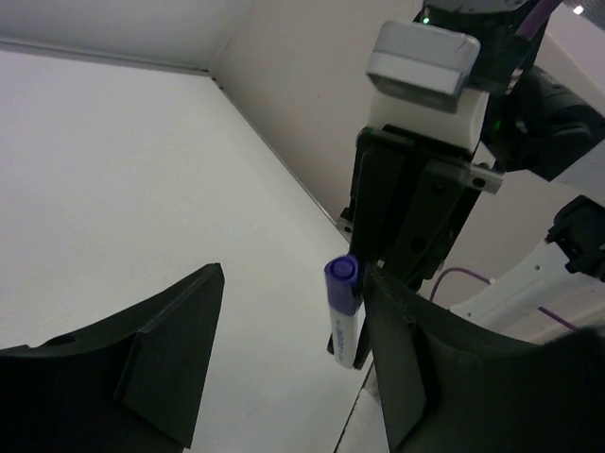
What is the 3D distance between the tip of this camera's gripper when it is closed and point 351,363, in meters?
0.09

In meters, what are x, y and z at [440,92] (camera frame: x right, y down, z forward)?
(0.056, -0.056, 0.153)

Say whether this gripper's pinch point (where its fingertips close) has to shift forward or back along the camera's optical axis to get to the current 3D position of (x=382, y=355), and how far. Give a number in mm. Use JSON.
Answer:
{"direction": "back", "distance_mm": 35}

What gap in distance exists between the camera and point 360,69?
33.01 inches

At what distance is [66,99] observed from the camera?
525 mm

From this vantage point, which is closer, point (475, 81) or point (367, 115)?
point (475, 81)

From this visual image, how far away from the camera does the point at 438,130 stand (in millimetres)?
190

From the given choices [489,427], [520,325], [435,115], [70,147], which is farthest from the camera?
[520,325]

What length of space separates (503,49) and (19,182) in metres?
0.47

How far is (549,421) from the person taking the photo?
0.04 meters

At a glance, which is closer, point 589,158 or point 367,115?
point 589,158

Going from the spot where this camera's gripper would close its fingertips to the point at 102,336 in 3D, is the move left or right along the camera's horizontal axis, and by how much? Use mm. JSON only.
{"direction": "left", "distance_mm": 36}

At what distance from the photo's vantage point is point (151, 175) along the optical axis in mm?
553

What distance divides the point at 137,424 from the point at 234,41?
1.01m

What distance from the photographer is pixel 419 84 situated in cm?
15.4

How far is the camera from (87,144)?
0.50 metres

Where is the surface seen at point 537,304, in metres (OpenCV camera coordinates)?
(0.300, 0.101, 0.476)

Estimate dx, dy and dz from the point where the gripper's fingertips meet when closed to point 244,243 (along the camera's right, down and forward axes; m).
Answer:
(-0.094, 0.008, 0.457)

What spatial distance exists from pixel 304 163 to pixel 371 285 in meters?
0.85

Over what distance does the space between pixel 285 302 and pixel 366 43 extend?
0.60 metres

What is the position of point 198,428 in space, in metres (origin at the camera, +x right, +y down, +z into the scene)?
(-0.110, 0.206, 0.375)

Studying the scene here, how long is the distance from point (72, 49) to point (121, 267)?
18.07 inches

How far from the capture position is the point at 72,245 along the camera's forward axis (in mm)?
401

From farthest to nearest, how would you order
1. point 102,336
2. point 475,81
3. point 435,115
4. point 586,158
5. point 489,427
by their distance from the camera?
point 586,158 → point 435,115 → point 475,81 → point 102,336 → point 489,427

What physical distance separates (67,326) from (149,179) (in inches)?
9.97

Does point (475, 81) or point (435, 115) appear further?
point (435, 115)

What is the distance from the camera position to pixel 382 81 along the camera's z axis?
16.7cm
